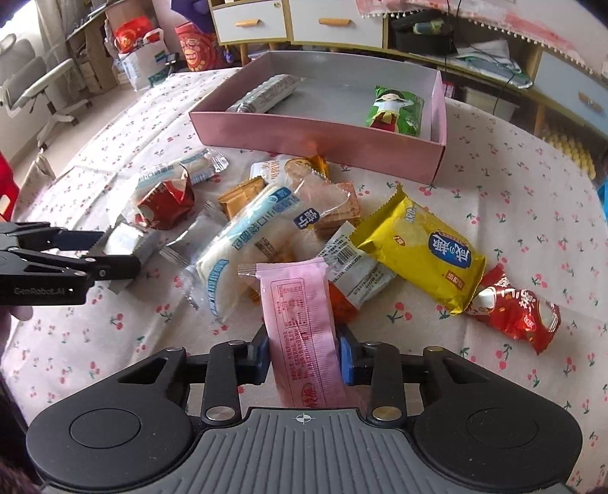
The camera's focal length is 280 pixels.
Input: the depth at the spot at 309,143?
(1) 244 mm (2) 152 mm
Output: 1
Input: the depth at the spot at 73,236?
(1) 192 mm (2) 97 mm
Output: 1
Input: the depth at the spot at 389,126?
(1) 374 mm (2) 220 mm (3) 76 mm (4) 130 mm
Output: 2
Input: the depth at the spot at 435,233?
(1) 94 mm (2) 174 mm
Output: 2
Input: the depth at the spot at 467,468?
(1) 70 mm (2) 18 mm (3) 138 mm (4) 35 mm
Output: 4
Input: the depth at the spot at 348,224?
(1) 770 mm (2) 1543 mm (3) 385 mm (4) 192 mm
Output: 4
